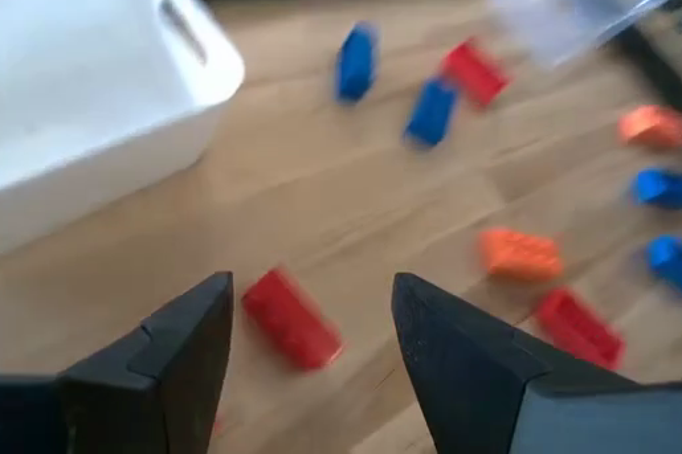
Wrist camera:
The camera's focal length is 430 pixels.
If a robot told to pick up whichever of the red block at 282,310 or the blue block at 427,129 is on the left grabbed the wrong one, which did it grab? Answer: the blue block
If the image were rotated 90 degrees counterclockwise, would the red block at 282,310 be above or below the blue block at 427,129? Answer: below
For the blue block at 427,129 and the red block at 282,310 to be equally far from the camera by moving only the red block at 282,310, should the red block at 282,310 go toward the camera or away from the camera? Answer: away from the camera
